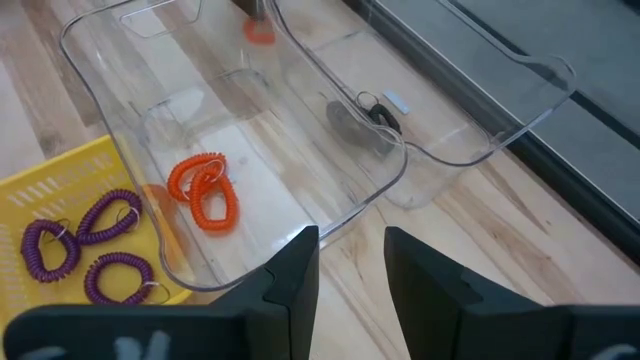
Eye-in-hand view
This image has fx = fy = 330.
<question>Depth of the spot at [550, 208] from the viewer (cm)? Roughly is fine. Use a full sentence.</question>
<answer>The distance between the lens and the spot at [550, 208] is 32 centimeters.</answer>
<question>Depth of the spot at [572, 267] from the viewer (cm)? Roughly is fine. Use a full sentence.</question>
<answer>The distance between the lens and the spot at [572, 267] is 30 centimeters.</answer>
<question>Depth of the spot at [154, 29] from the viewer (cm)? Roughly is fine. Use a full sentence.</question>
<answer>The distance between the lens and the spot at [154, 29] is 40 centimeters.</answer>
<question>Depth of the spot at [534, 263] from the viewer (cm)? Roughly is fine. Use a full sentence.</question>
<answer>The distance between the lens and the spot at [534, 263] is 30 centimeters.</answer>
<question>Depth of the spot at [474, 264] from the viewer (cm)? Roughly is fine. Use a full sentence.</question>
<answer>The distance between the lens and the spot at [474, 264] is 29 centimeters.</answer>
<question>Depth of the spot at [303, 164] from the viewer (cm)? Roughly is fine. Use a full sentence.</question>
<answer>The distance between the lens and the spot at [303, 164] is 33 centimeters.</answer>
